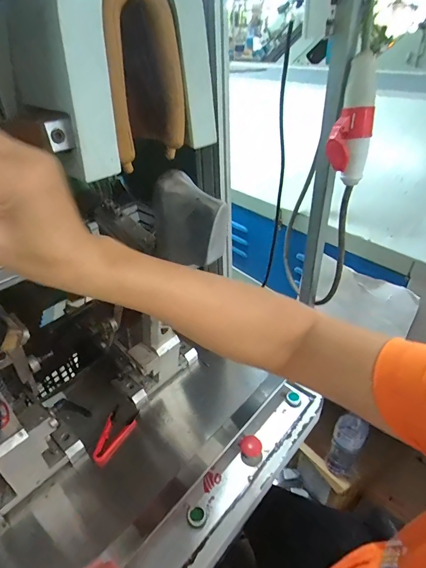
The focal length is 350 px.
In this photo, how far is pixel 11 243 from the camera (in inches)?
8.08

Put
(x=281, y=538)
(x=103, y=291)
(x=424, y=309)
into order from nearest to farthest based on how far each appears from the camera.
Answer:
(x=103, y=291) < (x=281, y=538) < (x=424, y=309)

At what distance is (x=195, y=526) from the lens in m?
0.547

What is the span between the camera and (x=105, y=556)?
616 mm

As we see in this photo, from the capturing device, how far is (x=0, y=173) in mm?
187

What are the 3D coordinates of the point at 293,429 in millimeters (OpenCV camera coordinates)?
(153, 277, 663)

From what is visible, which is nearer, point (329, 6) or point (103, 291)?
point (103, 291)

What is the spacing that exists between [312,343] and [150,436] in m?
0.655

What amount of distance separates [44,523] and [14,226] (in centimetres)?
65.3

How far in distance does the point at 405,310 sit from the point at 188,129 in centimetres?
61.9

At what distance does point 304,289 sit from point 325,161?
0.335m

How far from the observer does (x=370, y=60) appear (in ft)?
1.695

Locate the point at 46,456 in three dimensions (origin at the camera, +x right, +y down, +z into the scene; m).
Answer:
(-0.295, 0.306, 0.615)

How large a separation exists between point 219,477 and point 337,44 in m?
0.771

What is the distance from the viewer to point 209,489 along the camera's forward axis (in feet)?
1.941

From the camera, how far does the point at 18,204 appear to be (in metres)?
0.196

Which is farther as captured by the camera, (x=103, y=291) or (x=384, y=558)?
(x=384, y=558)

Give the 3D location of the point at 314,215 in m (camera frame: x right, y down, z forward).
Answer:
(0.217, -0.146, 0.747)

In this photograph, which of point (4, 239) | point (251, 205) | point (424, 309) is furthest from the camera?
point (251, 205)

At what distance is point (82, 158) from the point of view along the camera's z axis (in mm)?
354

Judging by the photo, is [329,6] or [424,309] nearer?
[329,6]

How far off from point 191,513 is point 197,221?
45.9 cm

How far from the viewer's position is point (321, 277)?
0.886 meters
